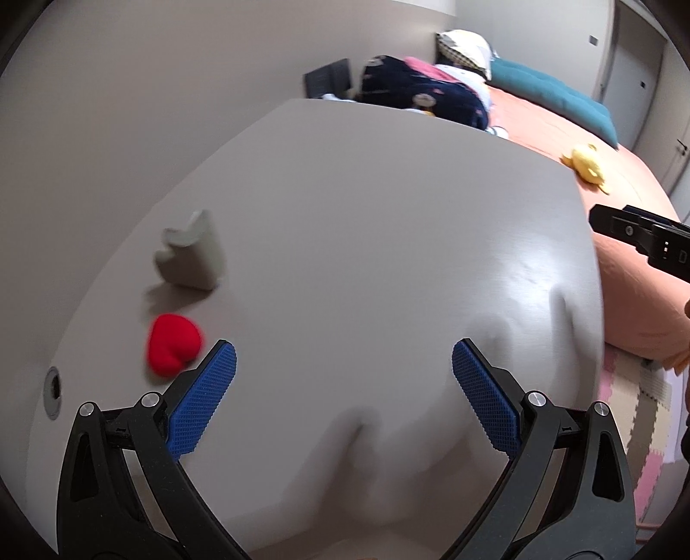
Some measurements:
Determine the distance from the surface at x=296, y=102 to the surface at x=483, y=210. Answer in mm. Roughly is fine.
372 millimeters

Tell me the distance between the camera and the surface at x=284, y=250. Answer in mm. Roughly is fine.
211 millimeters

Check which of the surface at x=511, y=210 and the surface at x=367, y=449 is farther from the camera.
The surface at x=511, y=210

